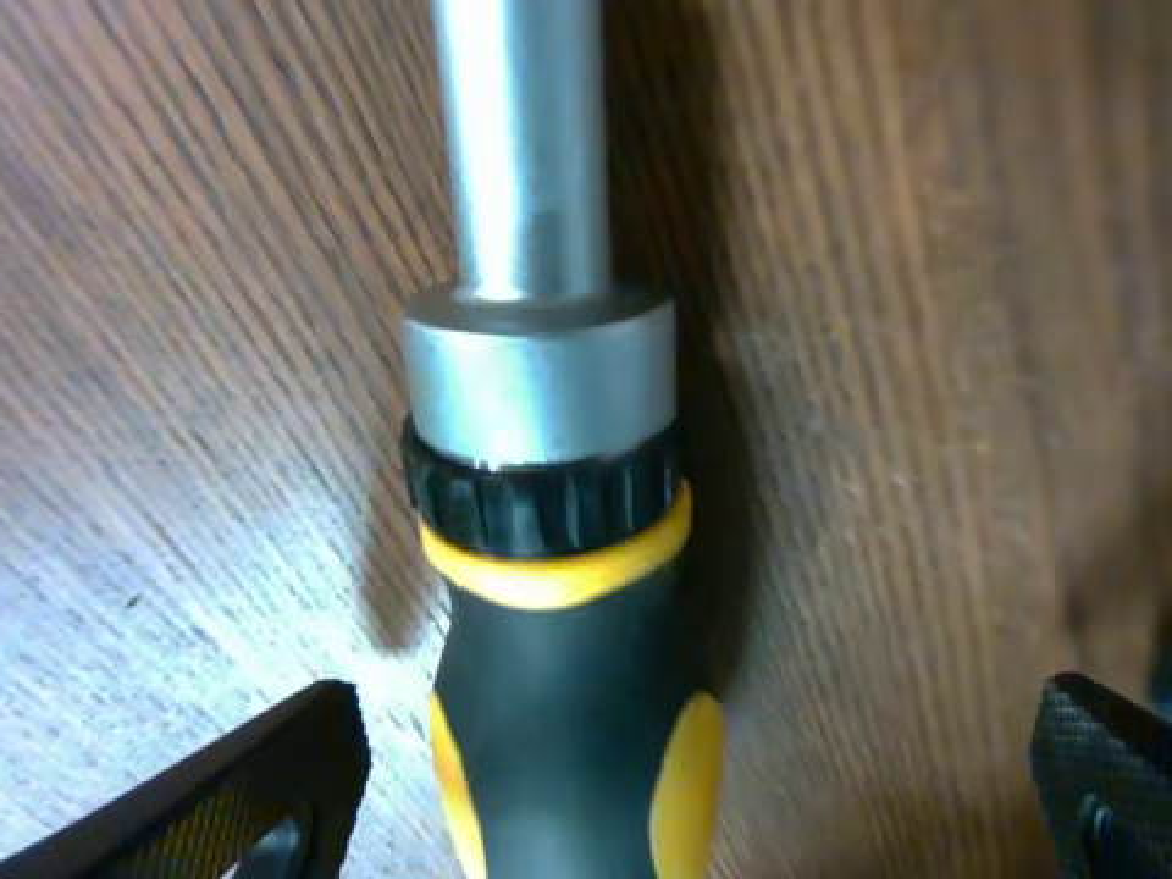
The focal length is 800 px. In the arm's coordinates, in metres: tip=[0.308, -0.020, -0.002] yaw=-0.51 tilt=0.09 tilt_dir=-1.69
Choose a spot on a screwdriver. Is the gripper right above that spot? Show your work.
Screwdriver: pixel (575, 711)
Going straight down, the gripper lands at: (698, 721)
Error right in the image ≈ -0.011 m
Error up in the image ≈ 0.020 m
Image right, in the arm's axes = (cos(yaw), sin(yaw)) = (cos(-0.51), sin(-0.51)) = (0.873, -0.488)
Image up, in the arm's axes = (-sin(yaw), cos(yaw)) = (0.488, 0.873)
Move = error right · image right + error up · image up = -0.011 · (0.873, -0.488) + 0.020 · (0.488, 0.873) = (0.000, 0.023) m
Target = tip + move = (0.308, -0.020) + (0.000, 0.023) = (0.308, 0.003) m
Length of the move = √(0.000² + 0.023²) = 0.023 m
Lined up (within 0.02 m)? 0.023 ≥ 0.02, so no
